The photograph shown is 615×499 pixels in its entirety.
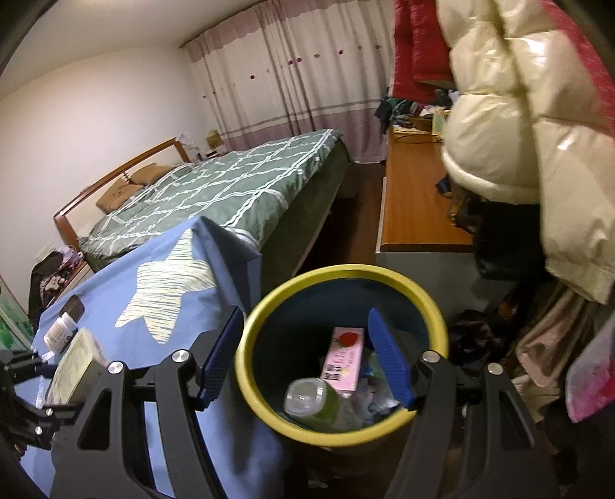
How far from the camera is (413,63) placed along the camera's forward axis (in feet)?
1.068

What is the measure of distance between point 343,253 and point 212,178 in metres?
1.082

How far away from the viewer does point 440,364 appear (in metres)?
0.066

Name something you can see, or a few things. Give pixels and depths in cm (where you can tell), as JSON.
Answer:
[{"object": "green checked bed", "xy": [231, 192], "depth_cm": 111.9}, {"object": "white pill bottle", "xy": [60, 332]}, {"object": "bin", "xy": [438, 319], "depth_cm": 21.5}, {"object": "pink strawberry carton", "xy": [342, 357], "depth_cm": 31.6}, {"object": "wooden dresser", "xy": [415, 207], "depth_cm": 62.4}, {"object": "green bottle", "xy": [319, 399], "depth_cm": 21.5}]

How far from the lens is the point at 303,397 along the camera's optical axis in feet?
0.721

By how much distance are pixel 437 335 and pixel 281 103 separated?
3042 millimetres

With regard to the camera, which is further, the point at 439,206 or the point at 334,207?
the point at 334,207

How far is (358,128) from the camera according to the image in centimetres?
241.6

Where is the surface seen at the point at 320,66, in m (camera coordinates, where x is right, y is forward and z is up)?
(0.180, 2.088, 2.119)

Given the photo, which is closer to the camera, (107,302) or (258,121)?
(107,302)

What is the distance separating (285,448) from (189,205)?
4.252 ft

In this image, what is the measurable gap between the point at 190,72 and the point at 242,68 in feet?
3.064

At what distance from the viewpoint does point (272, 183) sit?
3.341 ft

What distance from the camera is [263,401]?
19.8 centimetres

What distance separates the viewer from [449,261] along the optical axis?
483 mm

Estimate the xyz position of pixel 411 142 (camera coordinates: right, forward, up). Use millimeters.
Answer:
(617, 1165, 629)

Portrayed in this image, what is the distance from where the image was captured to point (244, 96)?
2561 mm

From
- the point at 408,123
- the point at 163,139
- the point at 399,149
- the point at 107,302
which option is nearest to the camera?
the point at 107,302
